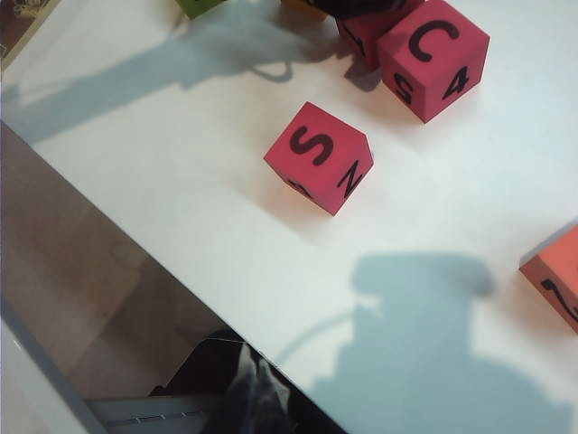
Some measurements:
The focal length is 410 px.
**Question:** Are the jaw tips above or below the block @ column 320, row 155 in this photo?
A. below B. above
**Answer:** A.

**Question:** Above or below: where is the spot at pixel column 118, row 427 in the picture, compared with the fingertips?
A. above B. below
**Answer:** B.

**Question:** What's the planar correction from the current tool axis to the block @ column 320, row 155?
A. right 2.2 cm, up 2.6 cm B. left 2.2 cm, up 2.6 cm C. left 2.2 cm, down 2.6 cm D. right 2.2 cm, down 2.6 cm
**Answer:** D.

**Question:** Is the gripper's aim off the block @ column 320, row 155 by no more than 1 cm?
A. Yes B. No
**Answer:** B.

